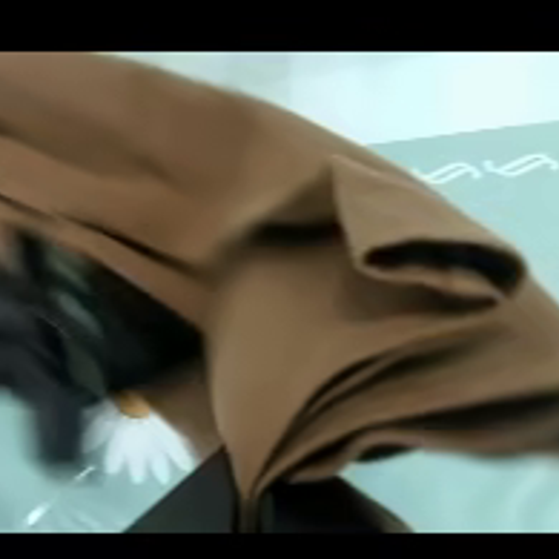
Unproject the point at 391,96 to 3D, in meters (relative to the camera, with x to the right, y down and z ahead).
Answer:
(0.058, -0.096, 0.357)

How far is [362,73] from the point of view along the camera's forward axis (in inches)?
14.25

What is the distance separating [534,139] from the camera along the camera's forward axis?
33.5cm

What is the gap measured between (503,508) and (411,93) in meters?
0.223

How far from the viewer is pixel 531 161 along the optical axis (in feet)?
1.100

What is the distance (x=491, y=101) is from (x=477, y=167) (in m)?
0.032

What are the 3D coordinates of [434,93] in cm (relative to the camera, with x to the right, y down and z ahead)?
(7.9, -9.5, 35.0)

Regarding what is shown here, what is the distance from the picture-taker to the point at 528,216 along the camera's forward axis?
337 mm

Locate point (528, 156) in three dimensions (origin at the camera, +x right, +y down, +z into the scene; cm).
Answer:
(12.2, -6.0, 33.6)

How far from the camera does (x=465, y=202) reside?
34.7 cm

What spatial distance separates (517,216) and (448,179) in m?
0.039

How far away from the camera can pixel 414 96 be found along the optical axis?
353 mm

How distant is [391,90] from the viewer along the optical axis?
0.357m

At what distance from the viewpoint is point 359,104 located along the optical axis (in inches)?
14.30

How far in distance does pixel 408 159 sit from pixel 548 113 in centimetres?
6.8

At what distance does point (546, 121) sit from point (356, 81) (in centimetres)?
9.7

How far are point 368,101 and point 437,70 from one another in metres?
0.037

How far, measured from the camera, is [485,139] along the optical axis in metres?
0.342
